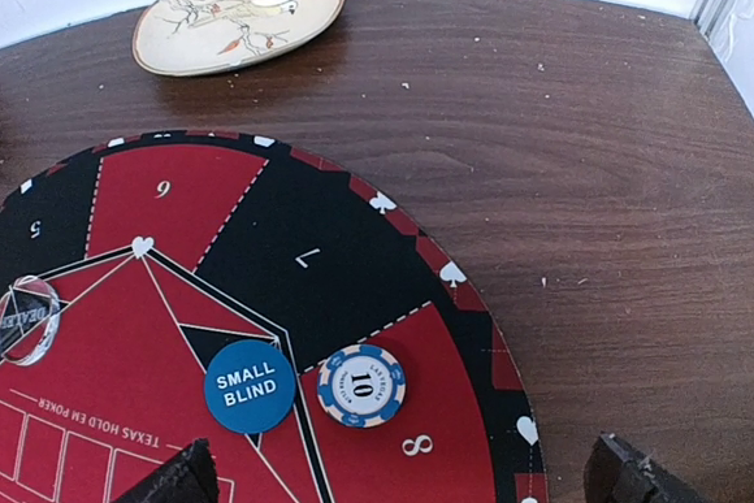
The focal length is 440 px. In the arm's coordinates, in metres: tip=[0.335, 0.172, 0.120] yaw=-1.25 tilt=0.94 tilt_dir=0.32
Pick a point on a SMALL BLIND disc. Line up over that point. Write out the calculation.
SMALL BLIND disc: pixel (251, 386)
Going straight down, the gripper lands at: (408, 473)
Offset right in the image: about -0.078 m
Offset up in the image: about 0.039 m
Image right, in the arm's axes = (cos(yaw), sin(yaw)) = (cos(-1.25), sin(-1.25)) = (0.315, -0.949)
Image up, in the arm's axes = (-sin(yaw), cos(yaw)) = (0.949, 0.315)
Move = offset right * image right + offset up * image up = -0.078 * (0.315, -0.949) + 0.039 * (0.949, 0.315) = (0.012, 0.086) m
Goal = tip + move = (0.335, 0.172) + (0.012, 0.086) = (0.347, 0.258) m
Length of the move = sqrt(0.012^2 + 0.086^2) = 0.087 m
Lined up before moving (within 0.02 m)? 0.087 >= 0.02, so no
